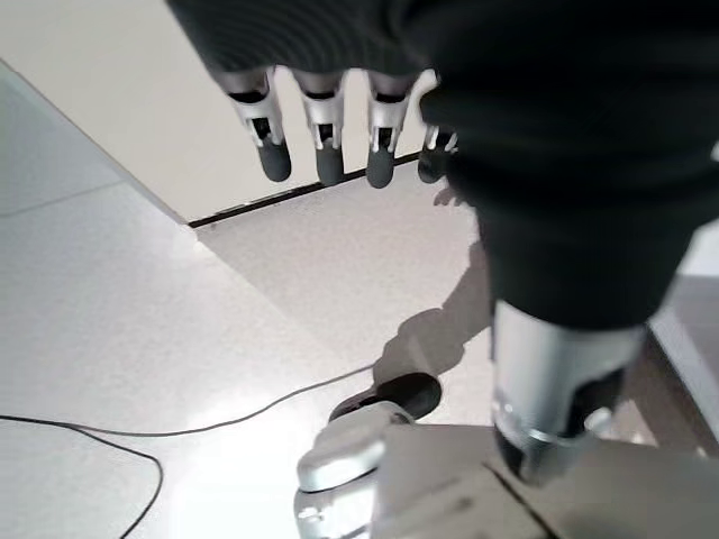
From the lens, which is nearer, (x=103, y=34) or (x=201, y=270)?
(x=103, y=34)

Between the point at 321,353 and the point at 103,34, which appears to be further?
the point at 321,353

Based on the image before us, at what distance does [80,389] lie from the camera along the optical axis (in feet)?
2.013

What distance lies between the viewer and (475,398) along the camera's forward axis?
0.589 metres

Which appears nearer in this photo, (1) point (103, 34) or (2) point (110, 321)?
(1) point (103, 34)

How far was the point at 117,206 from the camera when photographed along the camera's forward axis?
705mm

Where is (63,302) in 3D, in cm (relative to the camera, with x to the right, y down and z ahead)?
(-54.9, 1.2, 66.0)

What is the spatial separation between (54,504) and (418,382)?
24.60 inches

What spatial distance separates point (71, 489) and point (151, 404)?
172 mm

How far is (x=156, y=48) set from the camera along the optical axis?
37.3 cm

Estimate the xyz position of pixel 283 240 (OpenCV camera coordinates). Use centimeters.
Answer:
(-14.0, -11.0, 68.1)

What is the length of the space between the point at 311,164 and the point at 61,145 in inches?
22.41

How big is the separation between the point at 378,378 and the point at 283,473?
0.708ft

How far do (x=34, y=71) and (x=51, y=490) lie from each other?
61.1cm

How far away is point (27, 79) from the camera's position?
35.6cm

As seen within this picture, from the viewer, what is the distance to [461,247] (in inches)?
25.51

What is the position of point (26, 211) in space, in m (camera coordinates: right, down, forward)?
(-0.672, -0.173, 0.716)

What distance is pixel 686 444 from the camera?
0.541 meters

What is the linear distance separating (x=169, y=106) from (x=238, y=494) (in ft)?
1.861

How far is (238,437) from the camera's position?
582 millimetres

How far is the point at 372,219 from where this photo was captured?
2.228ft
